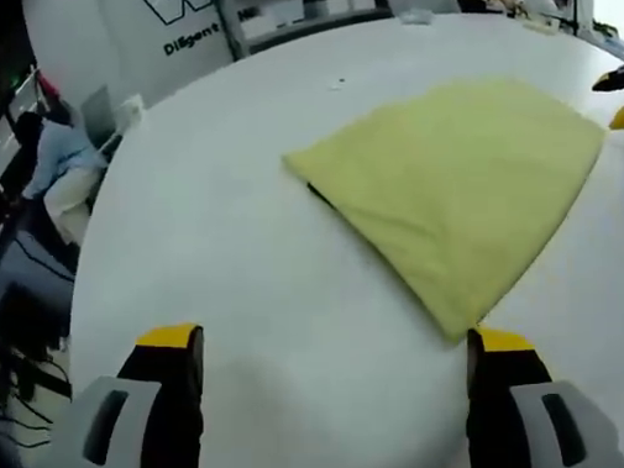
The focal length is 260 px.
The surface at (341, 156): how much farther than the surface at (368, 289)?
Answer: 7.8 centimetres
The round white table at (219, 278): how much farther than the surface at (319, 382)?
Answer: 6.0 centimetres
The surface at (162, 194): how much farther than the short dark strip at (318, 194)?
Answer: 7.6 centimetres
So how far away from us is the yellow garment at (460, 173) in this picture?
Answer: 18.4 centimetres
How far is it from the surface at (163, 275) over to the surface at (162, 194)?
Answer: 13.3 centimetres
